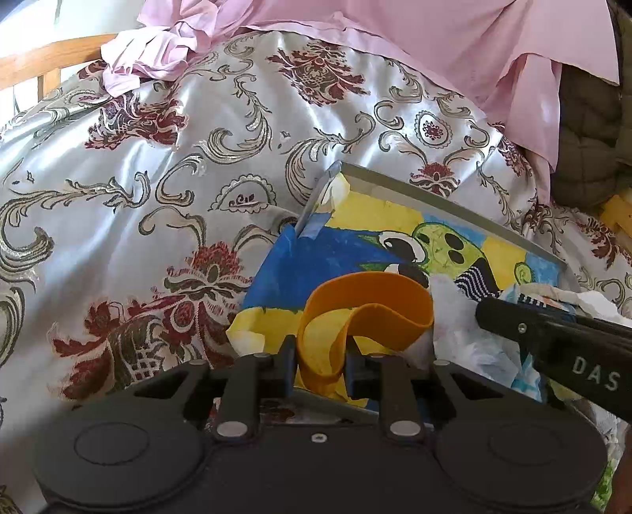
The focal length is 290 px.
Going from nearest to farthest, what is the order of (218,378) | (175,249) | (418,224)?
(218,378)
(175,249)
(418,224)

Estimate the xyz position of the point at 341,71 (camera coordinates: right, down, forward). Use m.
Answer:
(0.032, -0.304, 0.373)

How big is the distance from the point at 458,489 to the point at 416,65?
594mm

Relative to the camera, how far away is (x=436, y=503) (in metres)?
0.037

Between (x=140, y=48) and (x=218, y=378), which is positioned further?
(x=140, y=48)

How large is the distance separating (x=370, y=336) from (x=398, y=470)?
4.15 inches

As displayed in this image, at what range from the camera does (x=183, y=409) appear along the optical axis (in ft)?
0.206

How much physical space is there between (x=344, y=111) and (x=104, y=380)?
38.0cm

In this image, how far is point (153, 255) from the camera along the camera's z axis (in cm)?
19.7

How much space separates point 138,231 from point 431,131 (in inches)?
15.13

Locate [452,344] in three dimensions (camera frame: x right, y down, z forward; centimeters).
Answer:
(6.8, 3.7, 13.8)

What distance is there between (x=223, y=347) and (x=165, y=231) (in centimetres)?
11.2

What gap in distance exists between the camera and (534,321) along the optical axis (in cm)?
9.1

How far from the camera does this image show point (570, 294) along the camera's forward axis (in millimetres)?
200

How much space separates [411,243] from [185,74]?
0.372 meters

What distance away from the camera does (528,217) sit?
0.397m

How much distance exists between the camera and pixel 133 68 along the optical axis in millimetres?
318

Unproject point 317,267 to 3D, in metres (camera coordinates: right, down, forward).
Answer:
(-0.001, -0.004, 0.226)

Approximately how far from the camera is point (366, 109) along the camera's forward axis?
354 millimetres

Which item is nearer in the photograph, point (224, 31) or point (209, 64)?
point (209, 64)

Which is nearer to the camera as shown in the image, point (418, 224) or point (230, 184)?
point (230, 184)

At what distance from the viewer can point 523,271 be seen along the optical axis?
29.6 cm

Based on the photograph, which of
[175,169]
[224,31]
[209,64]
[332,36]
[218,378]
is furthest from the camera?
[224,31]
